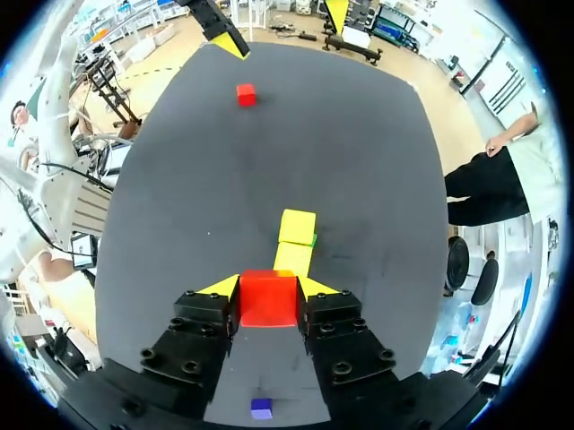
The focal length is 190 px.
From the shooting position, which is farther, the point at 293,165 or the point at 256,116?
the point at 256,116

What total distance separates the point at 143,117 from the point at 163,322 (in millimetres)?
1581

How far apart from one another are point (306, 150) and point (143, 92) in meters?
1.879

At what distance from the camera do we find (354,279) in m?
0.248

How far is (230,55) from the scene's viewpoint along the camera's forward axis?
0.364 m

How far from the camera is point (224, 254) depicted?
250mm

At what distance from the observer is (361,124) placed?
318 millimetres

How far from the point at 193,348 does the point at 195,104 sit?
15.58 inches

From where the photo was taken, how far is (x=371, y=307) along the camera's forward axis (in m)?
0.237

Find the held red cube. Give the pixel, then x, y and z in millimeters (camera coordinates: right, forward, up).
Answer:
(267, 298), at (-4, 95, -49)

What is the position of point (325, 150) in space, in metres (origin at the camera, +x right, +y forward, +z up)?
(0.084, 0.297, 0.096)

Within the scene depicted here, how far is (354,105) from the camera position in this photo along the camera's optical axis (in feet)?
1.086

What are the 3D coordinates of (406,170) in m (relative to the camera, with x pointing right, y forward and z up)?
(0.257, 0.298, 0.074)

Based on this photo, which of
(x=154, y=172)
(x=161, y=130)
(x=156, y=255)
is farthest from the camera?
(x=161, y=130)

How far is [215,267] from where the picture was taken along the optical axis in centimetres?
24.5

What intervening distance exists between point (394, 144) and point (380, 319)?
1.070 ft

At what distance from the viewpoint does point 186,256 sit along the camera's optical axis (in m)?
0.246
